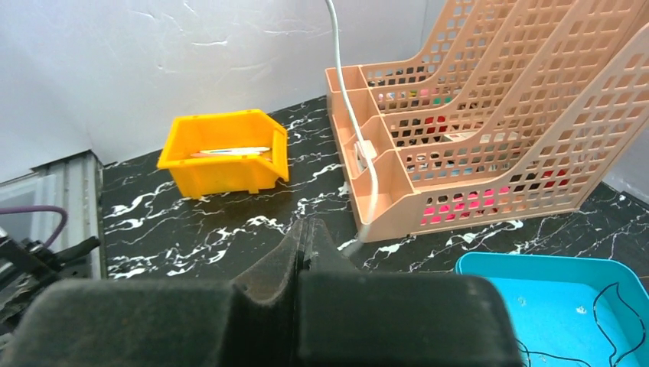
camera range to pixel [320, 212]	49.1 cm
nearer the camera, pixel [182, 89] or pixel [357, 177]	Pixel [357, 177]
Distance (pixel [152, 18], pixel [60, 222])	33.6 cm
